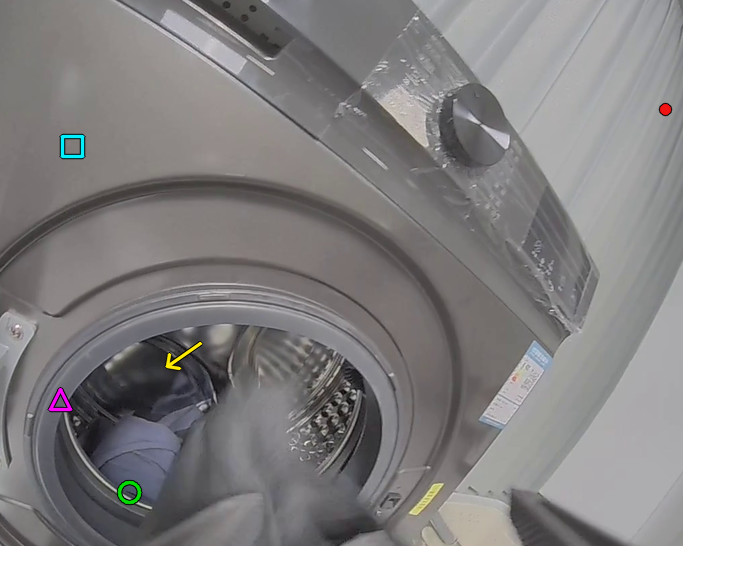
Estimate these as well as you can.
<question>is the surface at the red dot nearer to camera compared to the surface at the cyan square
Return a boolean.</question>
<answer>False</answer>
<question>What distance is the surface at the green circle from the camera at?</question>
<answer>12 inches.</answer>
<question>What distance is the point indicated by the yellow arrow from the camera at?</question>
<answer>21 inches.</answer>
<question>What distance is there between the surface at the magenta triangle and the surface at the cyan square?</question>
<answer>6 inches.</answer>
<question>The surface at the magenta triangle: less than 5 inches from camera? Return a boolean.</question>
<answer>False</answer>
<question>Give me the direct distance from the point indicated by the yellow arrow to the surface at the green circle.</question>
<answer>10 inches.</answer>
